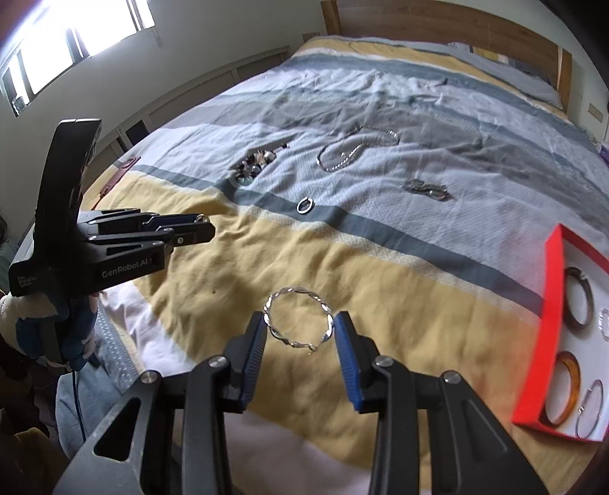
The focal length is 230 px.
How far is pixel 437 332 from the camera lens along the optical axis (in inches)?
5.93

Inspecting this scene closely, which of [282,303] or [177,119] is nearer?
[282,303]

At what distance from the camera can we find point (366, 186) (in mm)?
251

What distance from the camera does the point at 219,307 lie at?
19.2 centimetres

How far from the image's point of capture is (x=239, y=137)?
39.8cm

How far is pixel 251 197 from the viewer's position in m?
0.283

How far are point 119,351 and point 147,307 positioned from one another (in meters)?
0.064

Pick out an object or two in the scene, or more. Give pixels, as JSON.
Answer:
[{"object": "amber bangle", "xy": [569, 388]}, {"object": "twisted silver bangle", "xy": [299, 322]}, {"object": "dark brown bangle", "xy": [580, 304]}, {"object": "red box", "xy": [548, 324]}]

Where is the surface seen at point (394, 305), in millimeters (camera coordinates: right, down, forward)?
(73, 39, 170)

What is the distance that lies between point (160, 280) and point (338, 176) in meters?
0.248

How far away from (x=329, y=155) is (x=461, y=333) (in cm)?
26.8

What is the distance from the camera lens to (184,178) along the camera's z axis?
0.359m

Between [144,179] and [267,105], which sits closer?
[144,179]

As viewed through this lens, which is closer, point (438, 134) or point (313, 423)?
point (313, 423)

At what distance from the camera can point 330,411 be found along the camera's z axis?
0.437ft

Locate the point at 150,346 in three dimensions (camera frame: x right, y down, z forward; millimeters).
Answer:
(-150, 90, 186)

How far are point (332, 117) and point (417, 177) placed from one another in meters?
0.235

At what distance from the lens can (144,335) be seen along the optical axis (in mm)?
195
